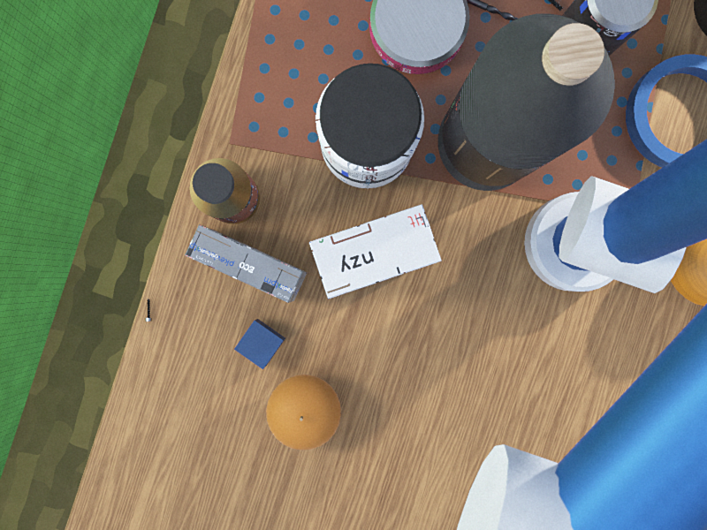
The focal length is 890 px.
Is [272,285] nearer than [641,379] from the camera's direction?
No

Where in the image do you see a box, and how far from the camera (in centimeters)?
(375, 251), 61.5 centimeters

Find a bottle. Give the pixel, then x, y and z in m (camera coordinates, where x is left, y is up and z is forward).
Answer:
(527, 101), at (-0.102, 0.096, 0.521)

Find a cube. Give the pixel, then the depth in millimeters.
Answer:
(260,344), 757 millimeters

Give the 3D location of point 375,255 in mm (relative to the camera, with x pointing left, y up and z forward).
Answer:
(-15, 6, 615)

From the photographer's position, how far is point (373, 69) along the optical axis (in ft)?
2.13

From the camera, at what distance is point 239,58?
2.598 feet

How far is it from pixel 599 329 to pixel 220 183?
14.19 inches

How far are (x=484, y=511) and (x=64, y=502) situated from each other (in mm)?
1552

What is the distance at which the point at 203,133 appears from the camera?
0.79 meters

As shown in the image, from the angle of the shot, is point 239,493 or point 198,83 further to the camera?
point 198,83

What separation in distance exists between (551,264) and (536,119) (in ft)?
0.81

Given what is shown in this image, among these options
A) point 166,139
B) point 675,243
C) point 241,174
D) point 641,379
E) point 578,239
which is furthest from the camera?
point 166,139

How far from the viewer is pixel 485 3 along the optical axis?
0.79m

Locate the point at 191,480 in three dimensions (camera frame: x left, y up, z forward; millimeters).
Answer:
(143, -190, 785)

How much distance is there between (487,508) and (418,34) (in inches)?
20.48

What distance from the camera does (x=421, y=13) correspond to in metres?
0.76

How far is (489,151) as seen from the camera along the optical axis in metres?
0.61

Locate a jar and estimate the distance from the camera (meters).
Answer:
(368, 124), 0.648 meters

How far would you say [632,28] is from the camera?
0.66m

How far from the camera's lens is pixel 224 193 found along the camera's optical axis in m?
0.67
